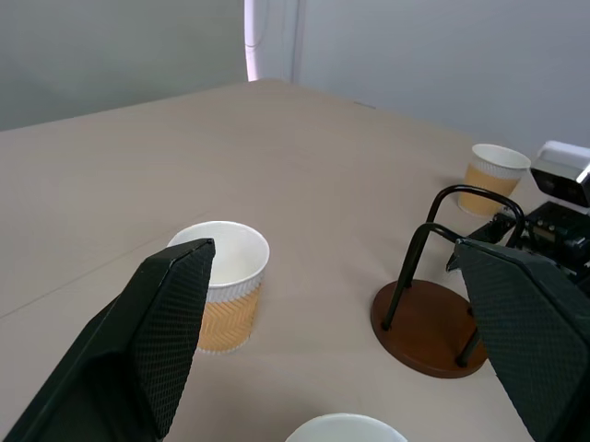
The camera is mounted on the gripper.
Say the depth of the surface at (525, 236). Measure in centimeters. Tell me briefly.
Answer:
30.0 cm or so.
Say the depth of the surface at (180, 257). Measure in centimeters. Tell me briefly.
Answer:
8.1 cm or so.
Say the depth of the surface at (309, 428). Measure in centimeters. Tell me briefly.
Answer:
16.5 cm or so.
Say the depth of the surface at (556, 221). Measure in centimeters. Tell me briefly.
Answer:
28.0 cm or so.
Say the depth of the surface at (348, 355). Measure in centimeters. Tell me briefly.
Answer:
29.9 cm or so.
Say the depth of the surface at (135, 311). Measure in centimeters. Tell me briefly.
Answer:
6.4 cm or so.
